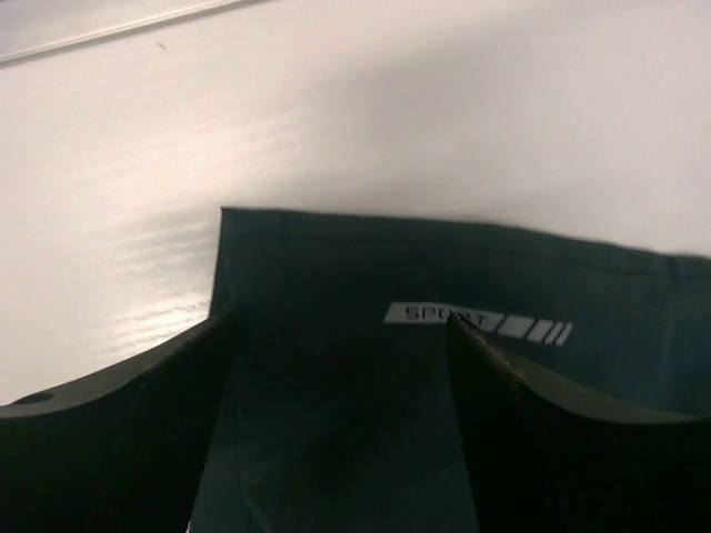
Going straight from the fabric at pixel <333, 278> to pixel <6, 124> covers 0.121 m.
Between pixel <572, 210> and pixel <277, 23>, the distance is 0.123 m.
Along the camera's viewing axis, the fabric at pixel <333, 278> is 0.144 m out.
distance from pixel <79, 339> to pixel <140, 97> is roughly 0.087 m
Pixel <6, 124> appears at a camera distance of 0.145 m.
distance from pixel <533, 102> to pixel <114, 332> is roughly 0.170 m
